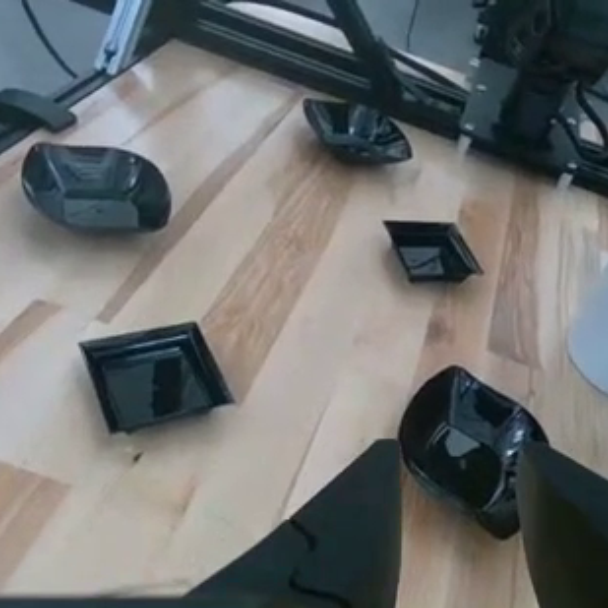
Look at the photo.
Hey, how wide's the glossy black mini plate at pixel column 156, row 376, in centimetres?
6.2 centimetres.
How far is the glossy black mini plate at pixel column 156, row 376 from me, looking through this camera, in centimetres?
33.9 centimetres.
